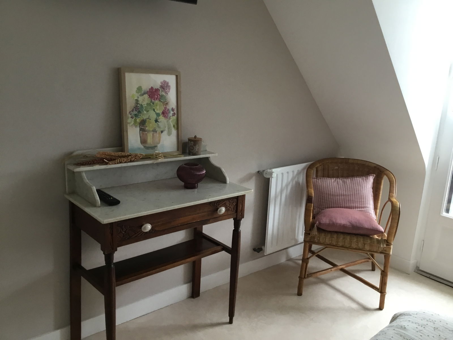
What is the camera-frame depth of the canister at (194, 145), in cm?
219.5
